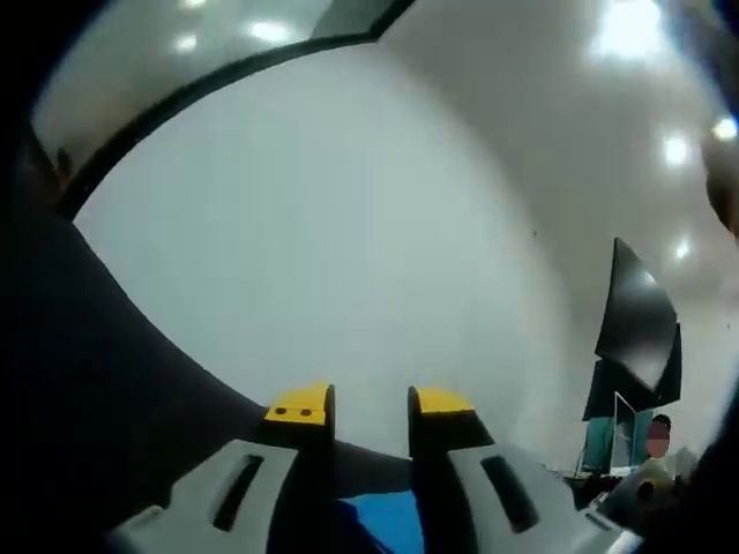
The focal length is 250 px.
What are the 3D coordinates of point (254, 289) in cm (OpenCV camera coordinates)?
(-25.8, 2.4, 48.0)

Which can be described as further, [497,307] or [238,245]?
[497,307]

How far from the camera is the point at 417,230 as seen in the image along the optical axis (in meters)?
0.774

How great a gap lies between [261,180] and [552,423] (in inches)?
93.01

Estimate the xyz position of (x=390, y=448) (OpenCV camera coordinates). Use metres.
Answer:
(0.048, 0.517, 0.608)

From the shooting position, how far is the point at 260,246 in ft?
1.636

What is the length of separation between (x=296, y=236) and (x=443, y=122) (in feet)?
3.223

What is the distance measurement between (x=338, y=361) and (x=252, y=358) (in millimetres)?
209

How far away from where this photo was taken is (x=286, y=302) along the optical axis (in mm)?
518

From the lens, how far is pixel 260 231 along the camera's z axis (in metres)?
0.502

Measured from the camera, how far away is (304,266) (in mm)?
552

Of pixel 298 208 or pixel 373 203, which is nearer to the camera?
pixel 298 208

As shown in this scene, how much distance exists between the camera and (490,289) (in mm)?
987

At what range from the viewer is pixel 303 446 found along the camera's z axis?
0.061 m

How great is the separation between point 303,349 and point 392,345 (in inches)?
9.94

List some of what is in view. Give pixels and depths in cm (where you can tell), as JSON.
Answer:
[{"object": "distant person", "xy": [656, 436]}, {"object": "black panel", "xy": [639, 329]}, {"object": "blue cloth", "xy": [387, 522]}, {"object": "white wall", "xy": [381, 219], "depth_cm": 69.8}]

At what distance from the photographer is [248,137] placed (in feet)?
1.631

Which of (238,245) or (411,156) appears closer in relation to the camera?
(238,245)
